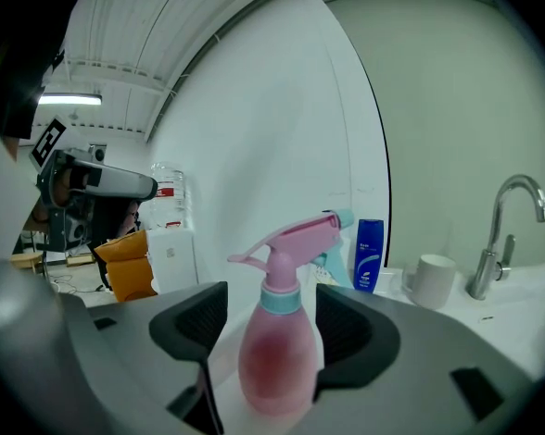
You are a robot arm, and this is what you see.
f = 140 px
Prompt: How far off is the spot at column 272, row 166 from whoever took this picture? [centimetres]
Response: Around 47.2 cm

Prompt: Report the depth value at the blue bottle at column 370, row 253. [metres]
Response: Around 0.243 m

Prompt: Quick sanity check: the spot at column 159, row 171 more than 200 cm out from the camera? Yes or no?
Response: No

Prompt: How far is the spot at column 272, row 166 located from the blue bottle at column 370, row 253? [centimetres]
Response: Around 39.2 cm

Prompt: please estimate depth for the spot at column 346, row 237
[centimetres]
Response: Around 33.0 cm

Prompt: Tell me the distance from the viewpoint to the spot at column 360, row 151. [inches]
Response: Around 12.1 in

